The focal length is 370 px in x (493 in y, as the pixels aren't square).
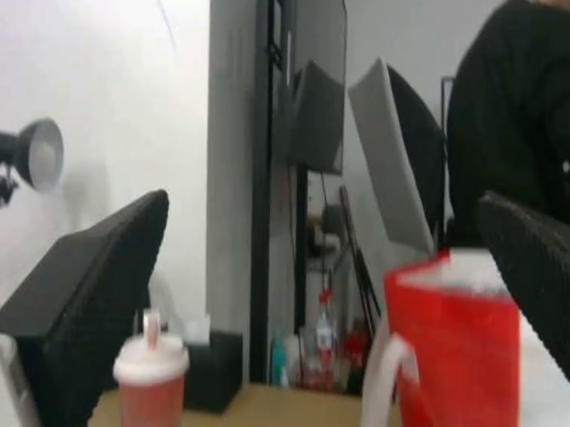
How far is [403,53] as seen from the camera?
118.61 inches

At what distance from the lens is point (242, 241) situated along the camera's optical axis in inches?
42.24

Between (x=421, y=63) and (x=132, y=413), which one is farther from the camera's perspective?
(x=421, y=63)

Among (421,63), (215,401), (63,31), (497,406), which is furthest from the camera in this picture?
(421,63)

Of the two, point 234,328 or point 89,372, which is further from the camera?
point 234,328

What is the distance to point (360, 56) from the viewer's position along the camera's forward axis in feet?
10.240

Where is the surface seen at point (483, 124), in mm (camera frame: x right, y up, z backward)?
(510, 172, -925)

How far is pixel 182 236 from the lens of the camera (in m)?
0.904

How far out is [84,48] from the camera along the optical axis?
947 millimetres

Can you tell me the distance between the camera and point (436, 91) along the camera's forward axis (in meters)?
2.945

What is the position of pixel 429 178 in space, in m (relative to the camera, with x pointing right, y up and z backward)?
(0.686, 0.127, -1.729)

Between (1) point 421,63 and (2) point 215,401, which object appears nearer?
(2) point 215,401

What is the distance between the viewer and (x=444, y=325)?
0.277 meters

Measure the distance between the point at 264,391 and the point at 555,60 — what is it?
0.874 metres

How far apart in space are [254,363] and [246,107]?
540 mm

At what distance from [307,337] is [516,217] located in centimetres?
136.1

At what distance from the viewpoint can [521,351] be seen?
9.20 inches

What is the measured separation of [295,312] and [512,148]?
35.07 inches

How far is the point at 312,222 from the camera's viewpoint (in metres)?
2.387

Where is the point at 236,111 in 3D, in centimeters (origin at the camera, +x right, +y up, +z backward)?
(-13.1, 21.0, -100.5)

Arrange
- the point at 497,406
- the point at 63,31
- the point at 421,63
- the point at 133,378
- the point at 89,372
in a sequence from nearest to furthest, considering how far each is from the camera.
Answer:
1. the point at 89,372
2. the point at 497,406
3. the point at 133,378
4. the point at 63,31
5. the point at 421,63

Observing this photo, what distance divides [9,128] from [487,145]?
1282mm

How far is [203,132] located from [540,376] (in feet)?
2.528
